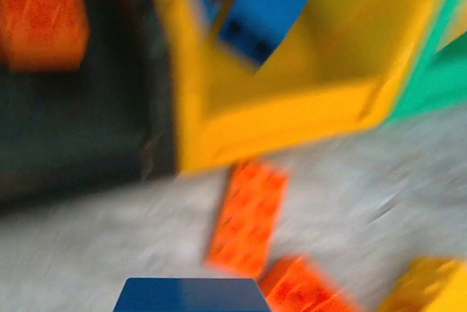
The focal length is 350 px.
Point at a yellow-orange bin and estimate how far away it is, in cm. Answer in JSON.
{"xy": [333, 54], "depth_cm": 20.3}
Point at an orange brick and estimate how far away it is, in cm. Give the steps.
Location: (239, 248)
Opposite edges: (232, 270), (265, 166)
Span in the image = √((265 − 232)² + (270 − 166)²) = 109 px
True span ≈ 6.1 cm
Depth = focal length × true span / span in the image = 350 × 6.1 / 109 = 19.6 cm
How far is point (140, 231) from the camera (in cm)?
19.2
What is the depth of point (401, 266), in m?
0.223
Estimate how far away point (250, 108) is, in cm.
16.1
